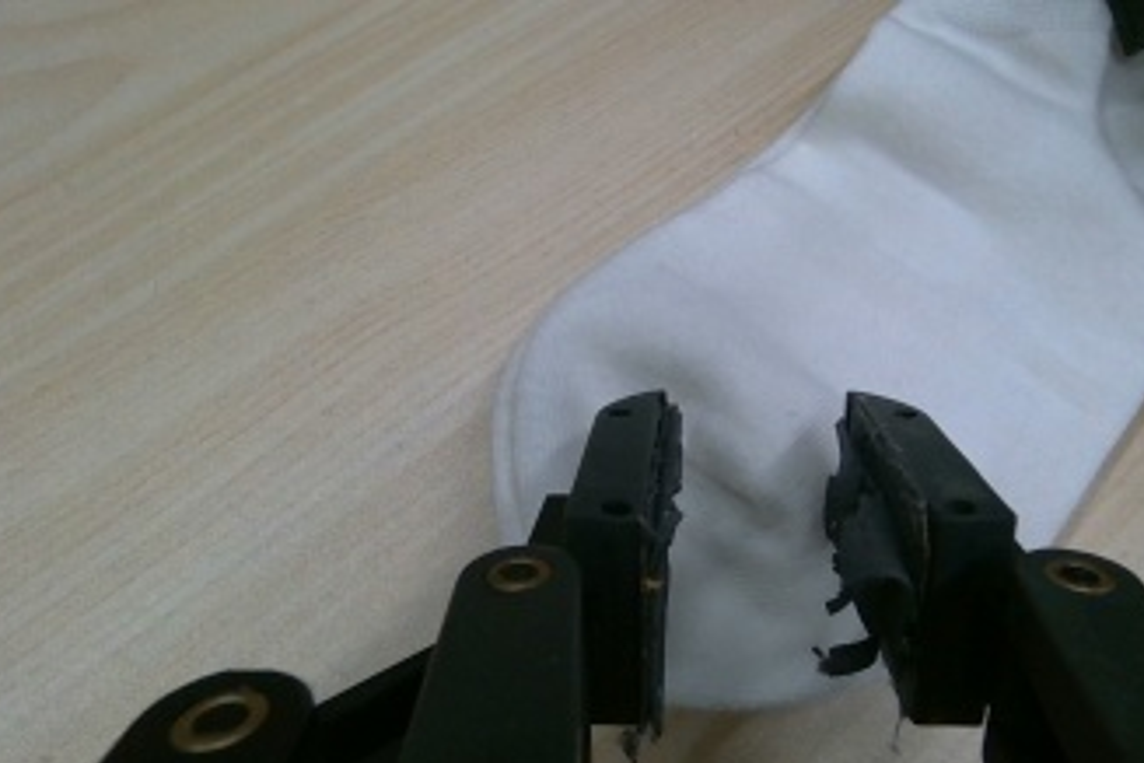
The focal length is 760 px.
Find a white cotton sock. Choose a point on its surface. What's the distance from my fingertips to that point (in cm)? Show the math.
Where the fingertips would meet: at (761, 463), depth: about 11.2 cm
White cotton sock: at (967, 257), depth: about 14.2 cm
Ahead = object depth - fingertip depth = 14.2 - 11.2 = 3.0 cm
Right of the fingertips: about 4.2 cm
Down from the fingertips: about -3.7 cm
Distance = sqrt(ahead^2 + right^2 + down^2) = sqrt(3.0^2 + 4.2^2 + (-3.7)^2) = 6.4 cm
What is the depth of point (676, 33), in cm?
17.0
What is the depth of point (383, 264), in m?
0.135
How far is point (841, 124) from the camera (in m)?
0.151
